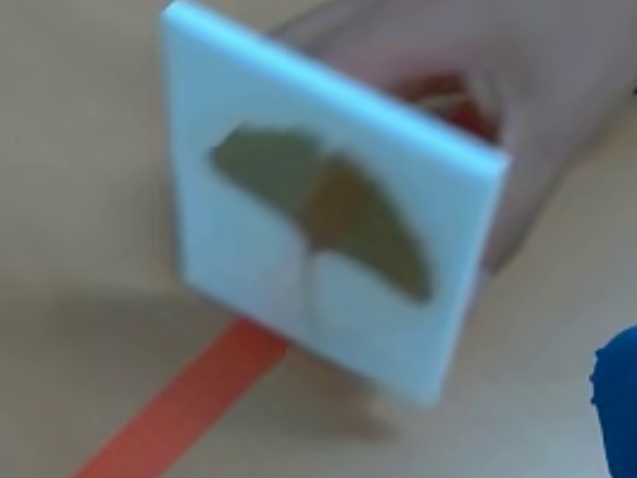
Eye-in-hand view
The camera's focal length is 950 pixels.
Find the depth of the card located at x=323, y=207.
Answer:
I'd estimate 0.245 m.
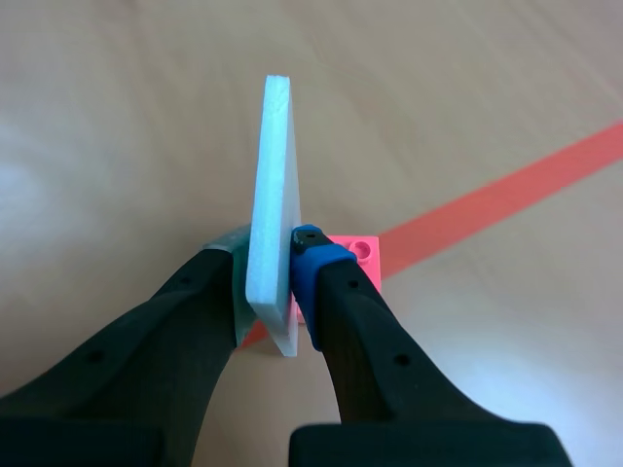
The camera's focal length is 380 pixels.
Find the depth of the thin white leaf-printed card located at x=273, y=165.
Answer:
I'd estimate 0.097 m.
